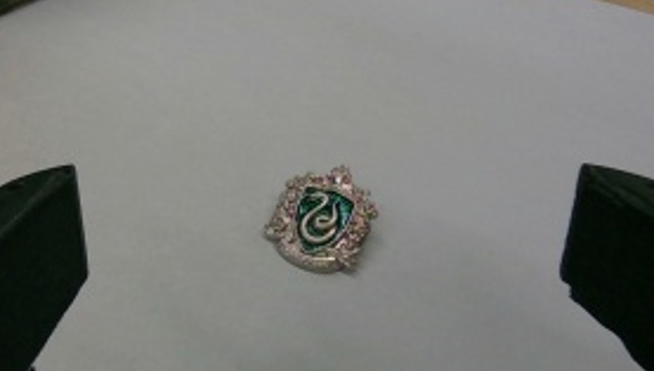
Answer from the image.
the spot at pixel [114, 173] depth estimate (mm):
185
range to the spot at pixel [416, 324] (mm):
160
lens-to-spot at pixel [626, 244] distance (mm):
83
range to the spot at pixel [638, 218] (mm):
80
